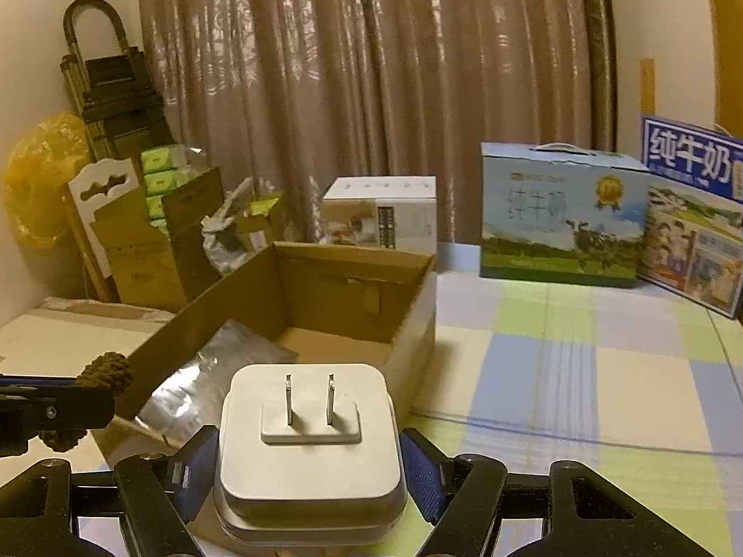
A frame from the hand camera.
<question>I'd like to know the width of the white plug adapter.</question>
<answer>Probably around 4.9 centimetres.</answer>
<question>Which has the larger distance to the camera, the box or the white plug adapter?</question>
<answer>It's the box.</answer>
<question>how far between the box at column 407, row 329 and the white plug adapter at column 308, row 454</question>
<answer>It comes to 27.3 centimetres.</answer>
